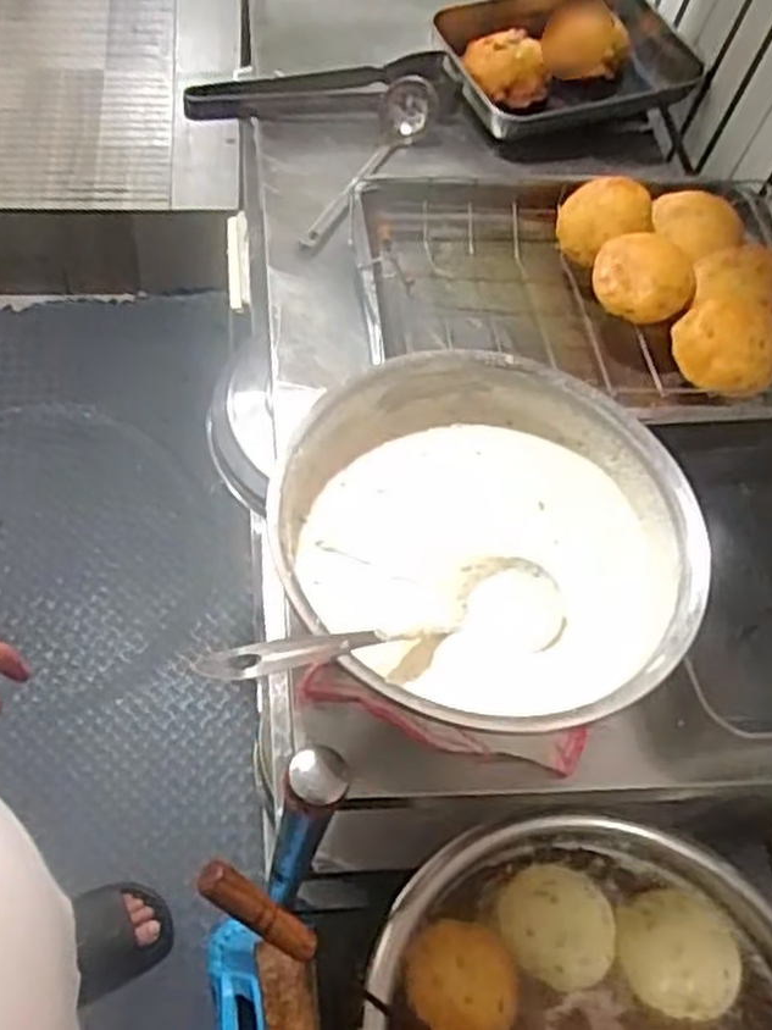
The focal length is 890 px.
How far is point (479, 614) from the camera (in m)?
0.546
